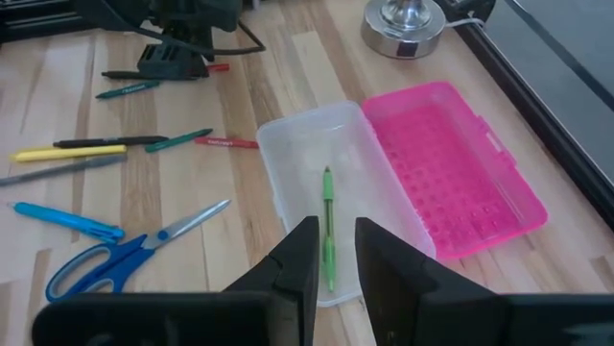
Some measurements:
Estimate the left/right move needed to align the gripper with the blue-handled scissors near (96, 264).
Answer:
left by 235 millimetres
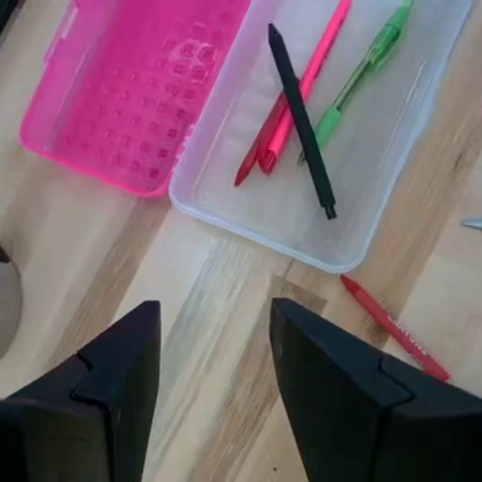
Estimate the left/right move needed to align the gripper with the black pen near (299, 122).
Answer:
right by 72 millimetres
